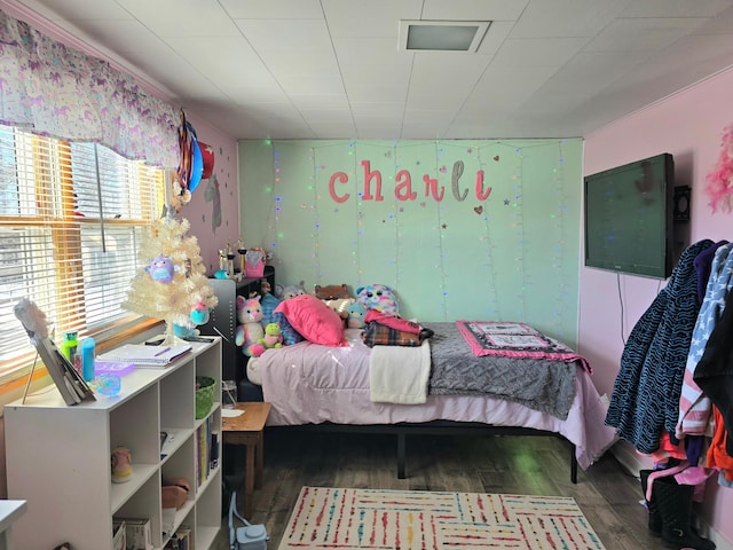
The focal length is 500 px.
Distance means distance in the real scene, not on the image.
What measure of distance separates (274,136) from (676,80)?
112 inches

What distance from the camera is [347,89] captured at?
2738 mm

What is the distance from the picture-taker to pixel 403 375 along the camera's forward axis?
9.78ft

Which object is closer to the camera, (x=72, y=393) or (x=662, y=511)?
(x=72, y=393)

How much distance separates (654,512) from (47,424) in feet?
8.82

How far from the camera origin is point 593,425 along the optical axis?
299 centimetres

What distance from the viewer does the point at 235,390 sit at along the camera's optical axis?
122 inches

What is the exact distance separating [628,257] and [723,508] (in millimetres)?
1372

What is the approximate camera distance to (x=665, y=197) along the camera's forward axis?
2.57m

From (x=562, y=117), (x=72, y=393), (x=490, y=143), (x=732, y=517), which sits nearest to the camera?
(x=72, y=393)

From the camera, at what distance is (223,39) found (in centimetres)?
201

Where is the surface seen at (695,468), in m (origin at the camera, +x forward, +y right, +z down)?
(2.35, 1.55, 0.91)

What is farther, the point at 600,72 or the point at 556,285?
the point at 556,285

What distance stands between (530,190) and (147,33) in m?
3.20

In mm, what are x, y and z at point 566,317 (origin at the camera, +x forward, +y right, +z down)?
(4281, 1716, 369)

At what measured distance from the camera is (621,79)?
2537 millimetres

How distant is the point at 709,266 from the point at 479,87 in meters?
1.42

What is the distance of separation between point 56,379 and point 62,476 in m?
0.31

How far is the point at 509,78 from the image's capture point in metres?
2.52

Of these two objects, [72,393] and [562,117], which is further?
[562,117]

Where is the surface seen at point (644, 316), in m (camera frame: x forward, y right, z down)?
(2.34, 1.30, 0.20)

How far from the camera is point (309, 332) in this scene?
10.7 ft

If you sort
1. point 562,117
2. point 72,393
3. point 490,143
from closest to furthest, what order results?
point 72,393 → point 562,117 → point 490,143
